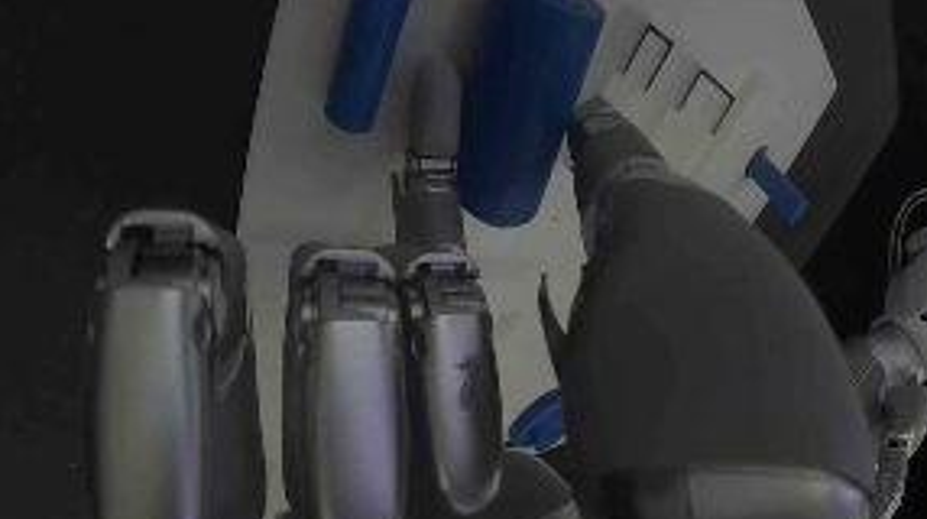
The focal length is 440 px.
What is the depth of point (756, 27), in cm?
20.4
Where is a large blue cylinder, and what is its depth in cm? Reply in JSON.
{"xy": [539, 34], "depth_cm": 10.9}
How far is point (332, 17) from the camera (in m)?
0.107
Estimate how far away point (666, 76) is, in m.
0.167
